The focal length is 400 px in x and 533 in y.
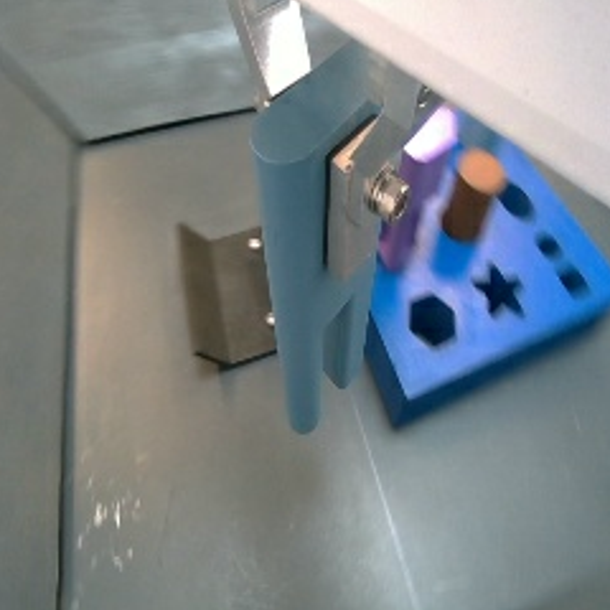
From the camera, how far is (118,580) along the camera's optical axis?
293 mm

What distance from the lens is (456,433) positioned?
0.347 meters

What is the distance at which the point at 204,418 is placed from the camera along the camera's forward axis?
1.151 feet

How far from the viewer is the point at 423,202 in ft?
1.012

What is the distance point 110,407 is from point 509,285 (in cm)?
37.1

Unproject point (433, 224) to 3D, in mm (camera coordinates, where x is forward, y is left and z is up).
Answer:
(388, -125, 59)

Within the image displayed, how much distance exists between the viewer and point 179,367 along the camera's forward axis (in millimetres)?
372

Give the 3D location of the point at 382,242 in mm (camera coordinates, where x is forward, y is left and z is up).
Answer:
(363, -71, 43)

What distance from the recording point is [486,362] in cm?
32.3

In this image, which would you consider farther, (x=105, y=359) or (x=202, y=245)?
(x=202, y=245)

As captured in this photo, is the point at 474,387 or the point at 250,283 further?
the point at 250,283

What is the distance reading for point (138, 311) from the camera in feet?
1.310

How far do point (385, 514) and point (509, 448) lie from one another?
0.120 metres

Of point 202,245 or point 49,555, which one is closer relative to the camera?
point 49,555

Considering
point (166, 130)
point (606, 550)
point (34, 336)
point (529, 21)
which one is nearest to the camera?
point (529, 21)

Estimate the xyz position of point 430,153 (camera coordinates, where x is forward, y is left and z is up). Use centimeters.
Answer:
(27.8, -8.8, 8.0)

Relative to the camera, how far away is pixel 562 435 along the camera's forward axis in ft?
1.139

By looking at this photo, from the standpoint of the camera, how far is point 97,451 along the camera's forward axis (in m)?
0.336

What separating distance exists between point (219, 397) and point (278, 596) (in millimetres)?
133

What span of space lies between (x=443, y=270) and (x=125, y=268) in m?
0.324

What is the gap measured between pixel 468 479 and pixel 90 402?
1.100 feet

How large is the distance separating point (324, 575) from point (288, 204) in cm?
25.1

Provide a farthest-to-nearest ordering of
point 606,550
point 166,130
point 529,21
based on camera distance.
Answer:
point 166,130
point 606,550
point 529,21
